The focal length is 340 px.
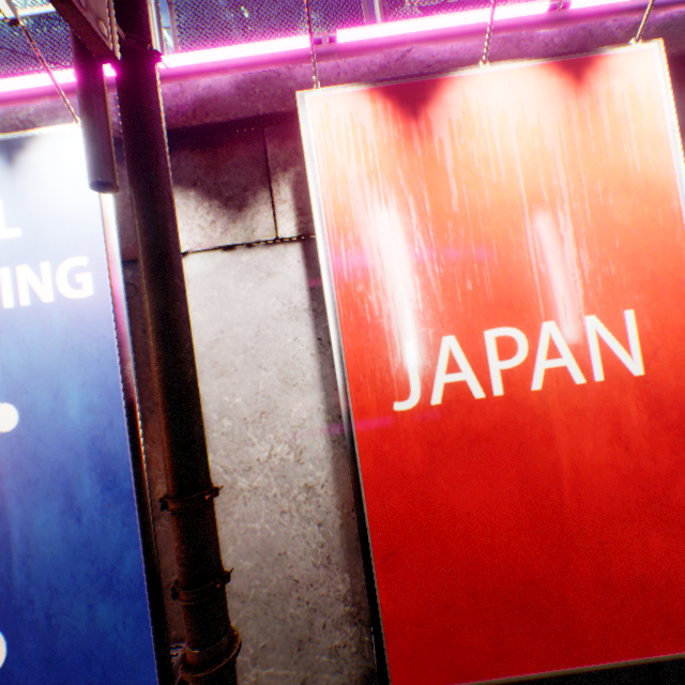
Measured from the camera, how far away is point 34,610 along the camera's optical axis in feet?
7.93

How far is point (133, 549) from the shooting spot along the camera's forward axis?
2426 millimetres

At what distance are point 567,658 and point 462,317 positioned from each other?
2.49 meters

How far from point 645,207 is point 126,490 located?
167 inches

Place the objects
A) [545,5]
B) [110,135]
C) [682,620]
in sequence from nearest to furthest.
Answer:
1. [110,135]
2. [682,620]
3. [545,5]

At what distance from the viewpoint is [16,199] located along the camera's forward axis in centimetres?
250

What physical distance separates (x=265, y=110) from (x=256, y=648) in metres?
4.75

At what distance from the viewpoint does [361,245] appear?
248 cm

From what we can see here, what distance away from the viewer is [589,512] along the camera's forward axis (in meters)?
2.41

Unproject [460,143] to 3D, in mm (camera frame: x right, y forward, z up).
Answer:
(861, 2494, 1446)

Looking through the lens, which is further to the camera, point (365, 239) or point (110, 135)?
point (365, 239)

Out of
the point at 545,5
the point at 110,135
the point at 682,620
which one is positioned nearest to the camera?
the point at 110,135

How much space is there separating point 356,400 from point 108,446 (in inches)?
71.1

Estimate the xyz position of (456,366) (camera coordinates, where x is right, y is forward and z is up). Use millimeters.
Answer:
(814, 2447, -172)

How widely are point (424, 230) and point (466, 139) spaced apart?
0.74 meters

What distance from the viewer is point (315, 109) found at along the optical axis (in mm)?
2508

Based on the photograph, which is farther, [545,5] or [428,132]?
[545,5]

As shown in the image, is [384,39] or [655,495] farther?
[384,39]

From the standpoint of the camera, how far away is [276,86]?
9.82ft

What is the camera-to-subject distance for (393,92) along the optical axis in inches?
98.7

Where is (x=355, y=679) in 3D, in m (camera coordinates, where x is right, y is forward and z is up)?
(0.12, 3.05, -3.00)

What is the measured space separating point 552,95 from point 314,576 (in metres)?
4.32

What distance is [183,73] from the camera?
3.54 meters
